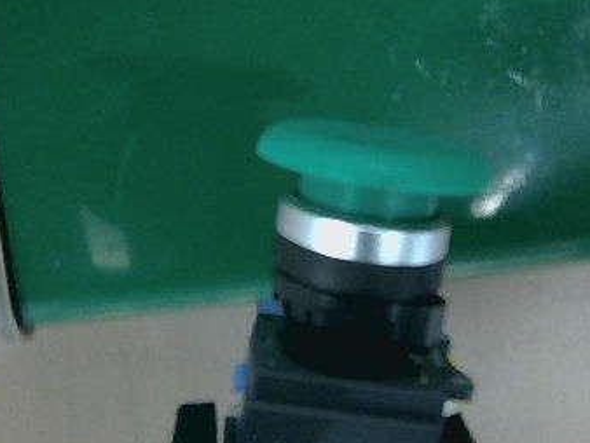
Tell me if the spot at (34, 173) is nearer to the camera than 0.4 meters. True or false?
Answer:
true
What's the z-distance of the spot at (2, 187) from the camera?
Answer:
19.0 centimeters
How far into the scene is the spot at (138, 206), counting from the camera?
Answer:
19.4 centimeters
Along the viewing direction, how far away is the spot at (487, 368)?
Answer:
28.6 centimeters
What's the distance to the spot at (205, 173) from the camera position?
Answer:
19.3 centimeters
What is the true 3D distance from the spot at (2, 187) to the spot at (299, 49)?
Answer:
7.8 centimeters
